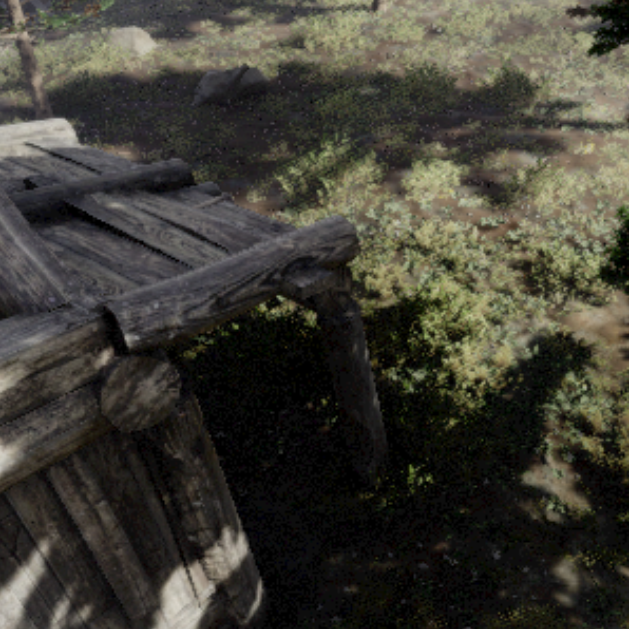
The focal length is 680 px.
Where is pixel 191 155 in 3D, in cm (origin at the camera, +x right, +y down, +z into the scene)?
(-253, -343, 1472)

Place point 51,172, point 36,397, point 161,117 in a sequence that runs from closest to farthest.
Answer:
point 36,397 < point 51,172 < point 161,117

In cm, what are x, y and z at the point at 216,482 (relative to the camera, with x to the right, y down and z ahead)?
(-73, 131, 562)

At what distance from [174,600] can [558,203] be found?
9474mm

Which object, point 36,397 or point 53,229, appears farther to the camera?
point 53,229

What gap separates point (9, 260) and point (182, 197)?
2.54 metres

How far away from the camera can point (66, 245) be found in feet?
19.0

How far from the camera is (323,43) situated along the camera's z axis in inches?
757

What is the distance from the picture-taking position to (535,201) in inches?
481

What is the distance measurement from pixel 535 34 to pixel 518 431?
48.9ft

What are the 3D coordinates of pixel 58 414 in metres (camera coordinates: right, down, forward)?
(-1.51, 0.59, 4.42)

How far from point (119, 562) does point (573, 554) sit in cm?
457

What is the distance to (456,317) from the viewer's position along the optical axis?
9303 millimetres

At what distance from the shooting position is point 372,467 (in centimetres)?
759

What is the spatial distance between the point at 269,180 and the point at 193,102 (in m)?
4.18

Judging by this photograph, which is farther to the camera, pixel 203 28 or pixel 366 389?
pixel 203 28

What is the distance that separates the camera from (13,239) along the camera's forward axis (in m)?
4.69

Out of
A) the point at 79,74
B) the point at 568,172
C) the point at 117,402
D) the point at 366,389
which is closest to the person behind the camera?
the point at 117,402

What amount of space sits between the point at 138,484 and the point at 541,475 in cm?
474

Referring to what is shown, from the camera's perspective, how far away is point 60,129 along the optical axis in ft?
28.2

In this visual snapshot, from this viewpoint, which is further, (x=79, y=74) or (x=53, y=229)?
(x=79, y=74)

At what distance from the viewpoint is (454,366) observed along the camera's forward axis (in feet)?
29.3

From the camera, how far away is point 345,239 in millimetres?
6004
